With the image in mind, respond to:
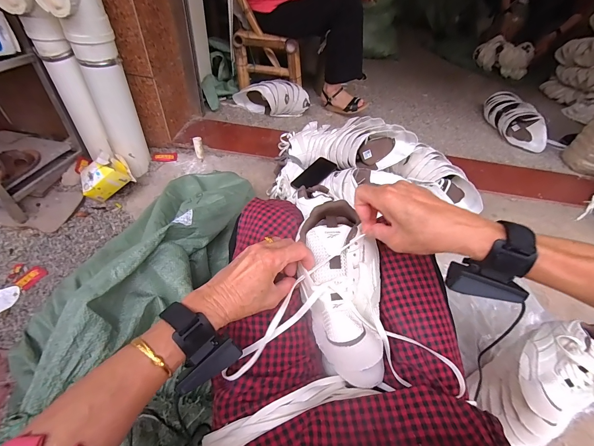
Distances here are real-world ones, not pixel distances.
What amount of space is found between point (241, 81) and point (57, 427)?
1.383 metres

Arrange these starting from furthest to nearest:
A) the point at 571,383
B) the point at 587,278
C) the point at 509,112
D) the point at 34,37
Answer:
the point at 509,112 > the point at 34,37 > the point at 571,383 > the point at 587,278

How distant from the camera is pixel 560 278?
24.5 cm

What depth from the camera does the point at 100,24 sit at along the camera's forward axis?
0.745 meters

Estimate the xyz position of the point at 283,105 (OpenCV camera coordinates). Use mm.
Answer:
(-60, -517, 1240)

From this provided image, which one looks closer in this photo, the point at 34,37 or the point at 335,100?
the point at 34,37

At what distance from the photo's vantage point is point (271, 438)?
1.001ft

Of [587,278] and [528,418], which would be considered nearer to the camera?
[587,278]

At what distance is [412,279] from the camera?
407mm

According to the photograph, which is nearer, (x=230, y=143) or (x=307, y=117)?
(x=230, y=143)

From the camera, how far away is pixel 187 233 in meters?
0.547

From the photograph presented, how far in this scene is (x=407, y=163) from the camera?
0.986m

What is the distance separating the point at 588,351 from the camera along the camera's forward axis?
0.543 meters

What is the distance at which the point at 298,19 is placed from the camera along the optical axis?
131.7 cm

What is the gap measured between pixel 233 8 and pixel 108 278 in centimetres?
119.2

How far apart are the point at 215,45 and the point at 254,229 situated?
1329 millimetres

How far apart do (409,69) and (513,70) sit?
0.671m

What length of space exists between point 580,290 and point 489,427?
6.23 inches

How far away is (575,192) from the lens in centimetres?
109.7

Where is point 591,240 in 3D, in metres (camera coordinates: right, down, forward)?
(1.085, 0.063, 1.040)

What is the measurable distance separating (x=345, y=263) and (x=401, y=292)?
0.320 feet

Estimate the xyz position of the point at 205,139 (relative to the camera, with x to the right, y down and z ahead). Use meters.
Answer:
(-0.372, -0.342, 1.151)

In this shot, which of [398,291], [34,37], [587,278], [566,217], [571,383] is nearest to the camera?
[587,278]
